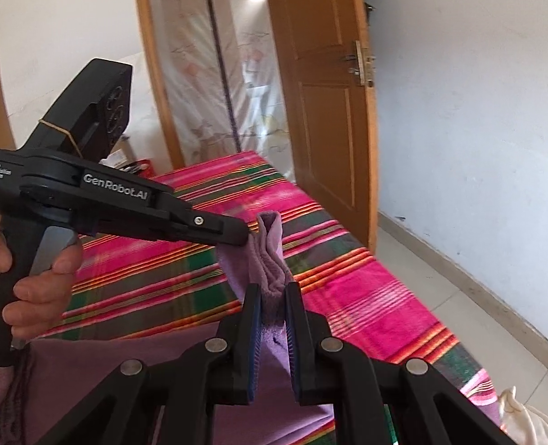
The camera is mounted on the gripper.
camera-to-point at (x=467, y=98) distance: 71.9 cm
lens-to-striped bedspread at (x=321, y=262) distance: 32.1 cm
the point at (x=387, y=160) depth estimate: 129.5 cm
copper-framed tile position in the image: copper-framed tile not visible
